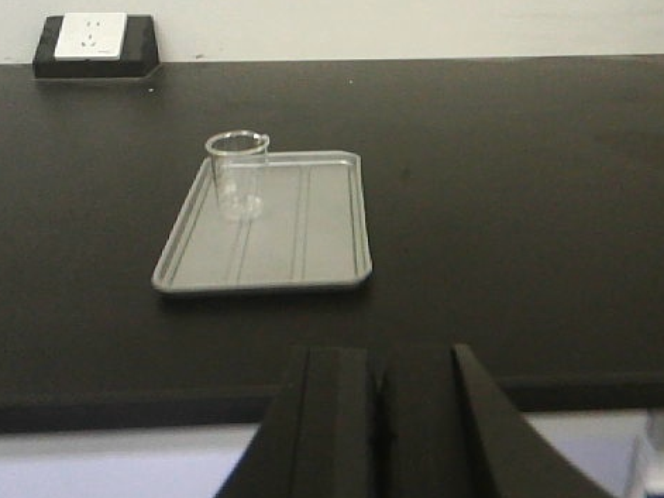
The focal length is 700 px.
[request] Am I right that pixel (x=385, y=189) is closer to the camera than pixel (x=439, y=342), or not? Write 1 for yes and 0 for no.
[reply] 0
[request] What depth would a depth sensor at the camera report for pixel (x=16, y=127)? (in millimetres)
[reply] approximately 794 mm
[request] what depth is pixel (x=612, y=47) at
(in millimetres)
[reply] approximately 1043 mm
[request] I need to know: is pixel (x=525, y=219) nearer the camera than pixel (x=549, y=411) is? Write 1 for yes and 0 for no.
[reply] 0
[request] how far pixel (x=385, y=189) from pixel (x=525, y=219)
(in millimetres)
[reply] approximately 128 mm
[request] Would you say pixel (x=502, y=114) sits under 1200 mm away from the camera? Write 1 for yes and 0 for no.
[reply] 1
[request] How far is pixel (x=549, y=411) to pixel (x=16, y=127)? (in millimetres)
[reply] approximately 656 mm
